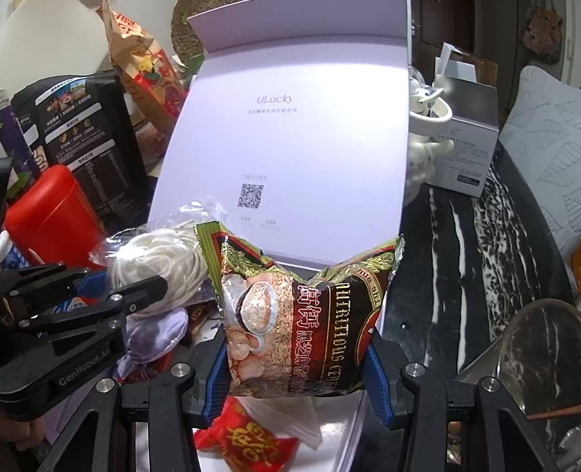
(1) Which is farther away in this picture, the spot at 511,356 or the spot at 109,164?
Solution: the spot at 109,164
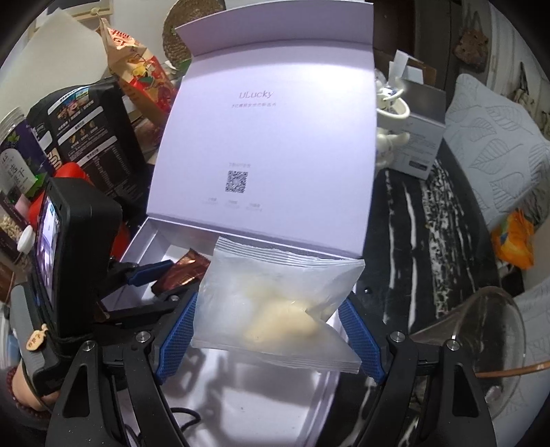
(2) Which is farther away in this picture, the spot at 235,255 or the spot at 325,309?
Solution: the spot at 235,255
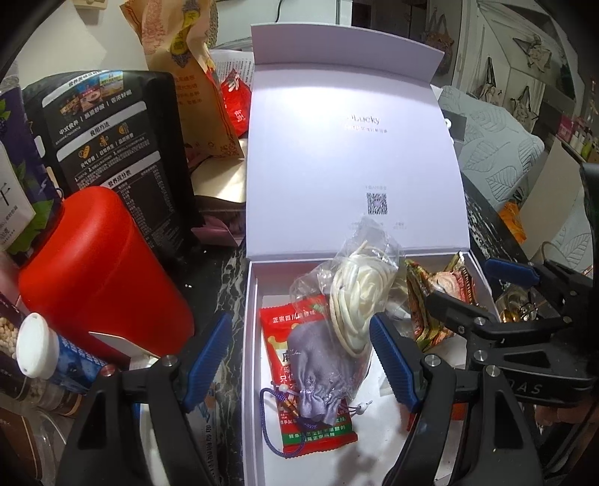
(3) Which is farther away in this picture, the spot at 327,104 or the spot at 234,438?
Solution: the spot at 327,104
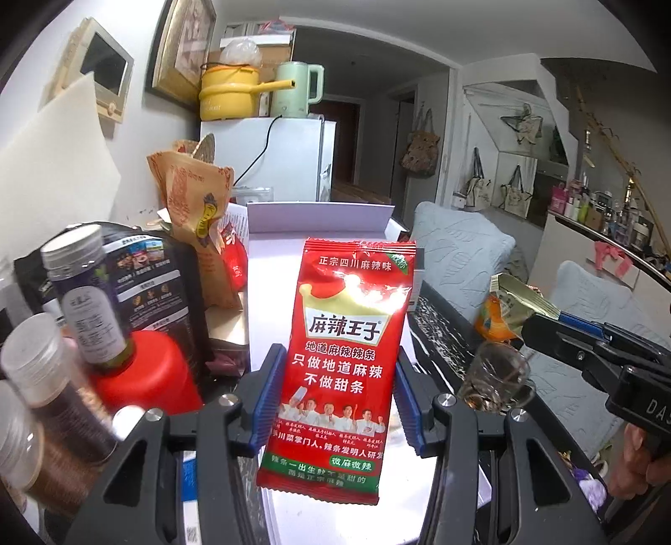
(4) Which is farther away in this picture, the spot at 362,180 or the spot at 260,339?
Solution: the spot at 362,180
